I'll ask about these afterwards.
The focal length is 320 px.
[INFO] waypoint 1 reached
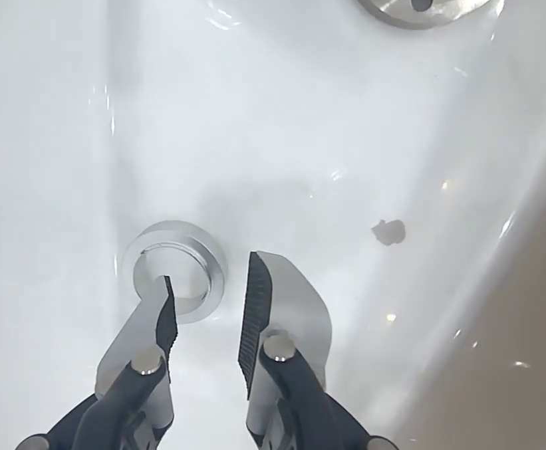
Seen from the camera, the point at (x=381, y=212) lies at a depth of 149 mm.
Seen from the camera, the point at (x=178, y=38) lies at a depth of 125 mm.
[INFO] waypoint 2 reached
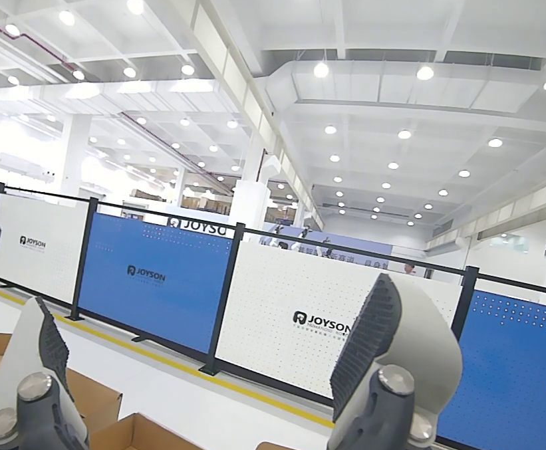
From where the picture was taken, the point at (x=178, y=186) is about 6078 mm away.
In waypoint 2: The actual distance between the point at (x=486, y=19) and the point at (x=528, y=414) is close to 3285 mm.
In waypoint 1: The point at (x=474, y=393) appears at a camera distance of 140 mm.
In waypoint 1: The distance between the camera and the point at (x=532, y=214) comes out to 137 mm.
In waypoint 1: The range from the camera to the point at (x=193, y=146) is 138 mm.
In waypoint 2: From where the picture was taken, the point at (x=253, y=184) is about 4993 mm away.
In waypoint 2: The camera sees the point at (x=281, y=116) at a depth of 5208 mm.
